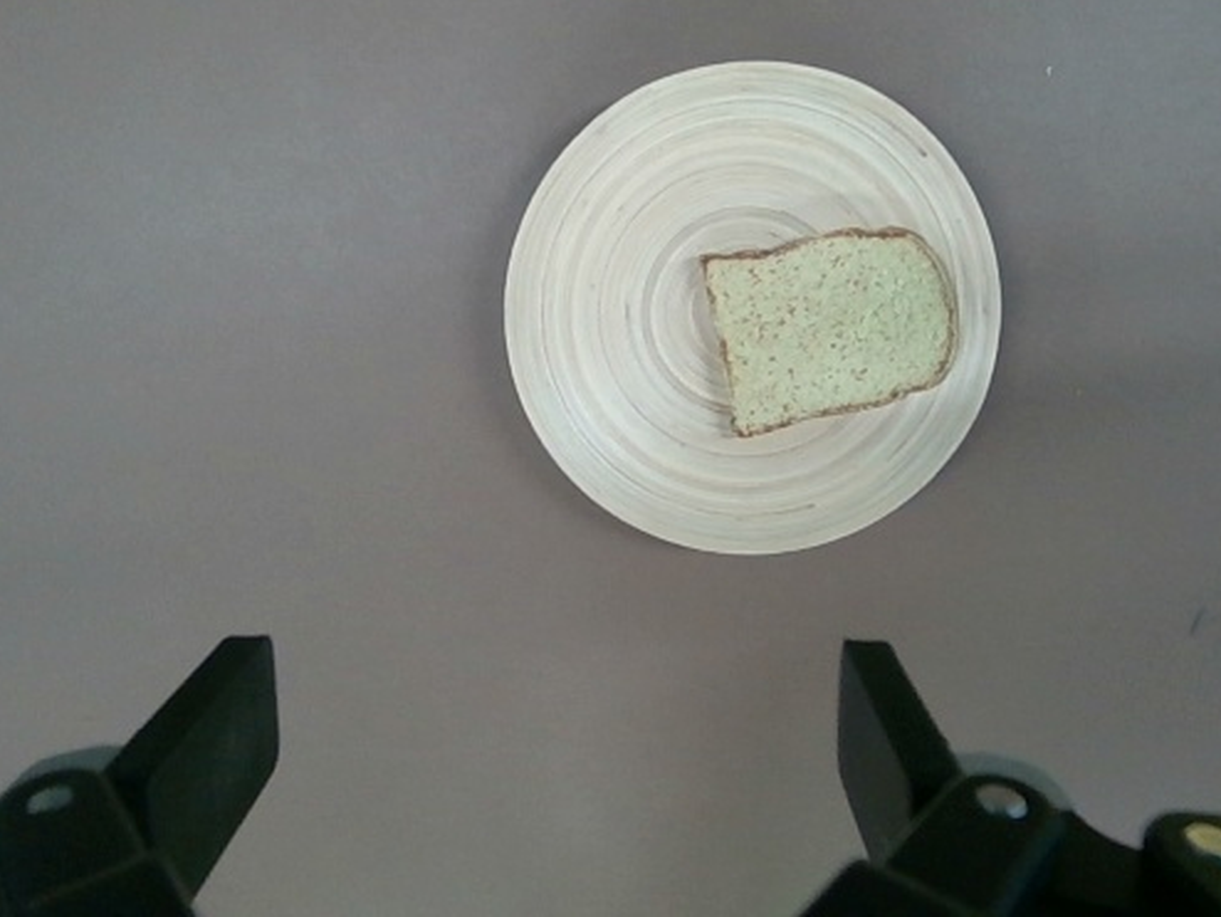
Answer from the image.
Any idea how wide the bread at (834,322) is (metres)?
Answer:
My estimate is 0.143 metres.
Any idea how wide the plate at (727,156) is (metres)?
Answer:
My estimate is 0.300 metres.
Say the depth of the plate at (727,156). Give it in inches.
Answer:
I'd estimate 23.2 inches.
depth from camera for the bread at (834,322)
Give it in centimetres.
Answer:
I'd estimate 58.5 centimetres.
